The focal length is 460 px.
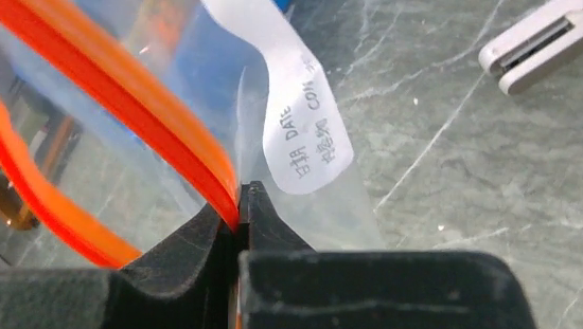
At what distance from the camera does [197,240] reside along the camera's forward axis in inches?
3.79

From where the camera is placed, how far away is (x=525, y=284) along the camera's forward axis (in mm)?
335

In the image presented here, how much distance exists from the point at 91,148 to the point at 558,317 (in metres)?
0.555

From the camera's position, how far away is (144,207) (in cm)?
54.1

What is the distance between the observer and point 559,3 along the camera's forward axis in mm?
333

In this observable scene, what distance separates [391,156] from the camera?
40.2 centimetres

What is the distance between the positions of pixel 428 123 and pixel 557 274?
14.2cm

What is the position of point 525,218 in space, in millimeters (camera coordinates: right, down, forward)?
(166, 38, 343)

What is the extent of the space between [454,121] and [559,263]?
12.6 cm

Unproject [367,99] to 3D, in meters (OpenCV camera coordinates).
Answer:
(0.069, -0.060, 0.424)

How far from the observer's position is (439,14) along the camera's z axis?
1.334 ft

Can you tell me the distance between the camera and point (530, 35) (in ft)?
1.109

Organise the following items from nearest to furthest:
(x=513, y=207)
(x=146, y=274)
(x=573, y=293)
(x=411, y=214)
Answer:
(x=146, y=274)
(x=573, y=293)
(x=513, y=207)
(x=411, y=214)

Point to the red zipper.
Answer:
(68, 49)

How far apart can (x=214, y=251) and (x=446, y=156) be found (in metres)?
0.319

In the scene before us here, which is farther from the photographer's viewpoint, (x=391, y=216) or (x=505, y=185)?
(x=391, y=216)

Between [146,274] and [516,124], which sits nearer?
[146,274]

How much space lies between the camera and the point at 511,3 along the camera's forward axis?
1.236 feet
